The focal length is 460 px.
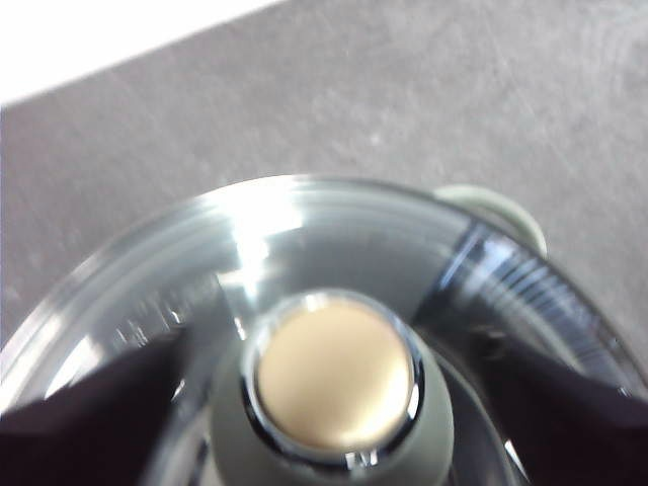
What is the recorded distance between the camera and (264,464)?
0.113 metres

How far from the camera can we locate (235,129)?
467 mm

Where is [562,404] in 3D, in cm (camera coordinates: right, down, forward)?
(4.5, 3.1, 8.9)

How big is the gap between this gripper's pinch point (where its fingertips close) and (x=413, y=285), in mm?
104

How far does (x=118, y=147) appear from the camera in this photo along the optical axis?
0.447m

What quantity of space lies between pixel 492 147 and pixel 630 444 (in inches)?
16.56

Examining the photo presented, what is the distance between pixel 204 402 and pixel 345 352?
0.350 ft

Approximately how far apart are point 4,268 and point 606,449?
0.417 m

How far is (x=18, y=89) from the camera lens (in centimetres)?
48.2

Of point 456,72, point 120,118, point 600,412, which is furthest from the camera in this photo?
point 456,72

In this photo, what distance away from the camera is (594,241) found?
0.388m

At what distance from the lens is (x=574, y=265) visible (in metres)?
0.374

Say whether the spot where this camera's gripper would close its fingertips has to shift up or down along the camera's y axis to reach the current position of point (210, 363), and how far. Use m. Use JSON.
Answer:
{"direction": "down", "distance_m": 0.028}

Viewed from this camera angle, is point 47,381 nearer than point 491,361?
No

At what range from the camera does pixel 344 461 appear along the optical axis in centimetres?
10.7

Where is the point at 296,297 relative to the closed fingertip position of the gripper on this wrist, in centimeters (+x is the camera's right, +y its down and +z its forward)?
(-1.7, 0.0, 9.6)

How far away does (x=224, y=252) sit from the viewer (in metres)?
0.222

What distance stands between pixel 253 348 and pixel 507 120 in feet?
1.453

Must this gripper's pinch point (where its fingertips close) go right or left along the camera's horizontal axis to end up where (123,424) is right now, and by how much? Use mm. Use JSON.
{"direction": "left", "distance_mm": 43}

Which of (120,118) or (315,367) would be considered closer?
(315,367)

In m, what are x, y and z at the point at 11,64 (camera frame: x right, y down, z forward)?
(-0.322, -0.181, 0.463)

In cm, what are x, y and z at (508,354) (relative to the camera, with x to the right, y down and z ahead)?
(4.2, 2.6, 10.9)

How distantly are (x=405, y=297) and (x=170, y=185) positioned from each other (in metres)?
0.273

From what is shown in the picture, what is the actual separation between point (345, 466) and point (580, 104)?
0.516 metres

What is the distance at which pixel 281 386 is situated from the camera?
0.114 m

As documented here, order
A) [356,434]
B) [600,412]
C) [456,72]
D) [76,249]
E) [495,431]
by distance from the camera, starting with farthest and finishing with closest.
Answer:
[456,72]
[76,249]
[495,431]
[356,434]
[600,412]

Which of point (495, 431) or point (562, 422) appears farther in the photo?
point (495, 431)
